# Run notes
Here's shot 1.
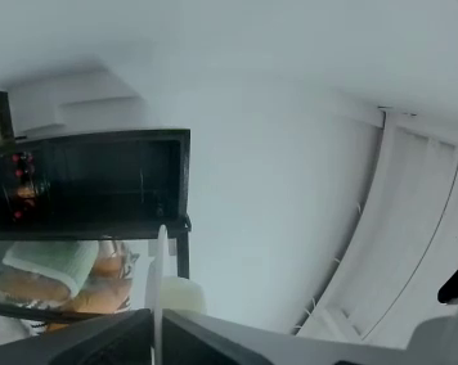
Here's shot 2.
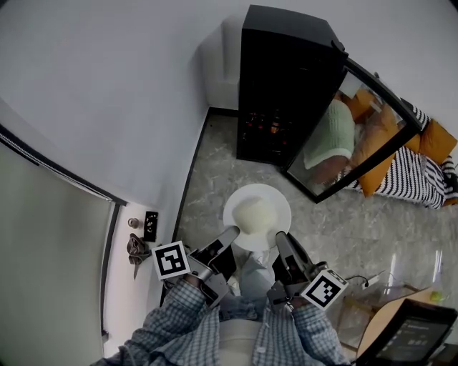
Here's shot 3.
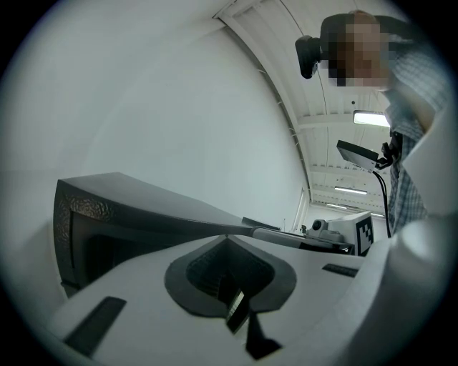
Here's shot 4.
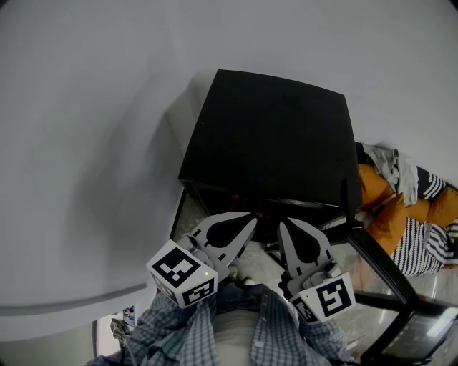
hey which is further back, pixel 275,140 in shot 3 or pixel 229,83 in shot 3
pixel 275,140 in shot 3
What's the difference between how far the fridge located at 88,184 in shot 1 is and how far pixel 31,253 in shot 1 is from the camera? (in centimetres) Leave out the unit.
29.2
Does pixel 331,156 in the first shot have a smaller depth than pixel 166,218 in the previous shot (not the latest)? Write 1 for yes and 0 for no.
0
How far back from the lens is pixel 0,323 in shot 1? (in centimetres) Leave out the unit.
34.6
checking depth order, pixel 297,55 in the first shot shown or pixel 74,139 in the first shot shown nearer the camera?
pixel 74,139 in the first shot shown
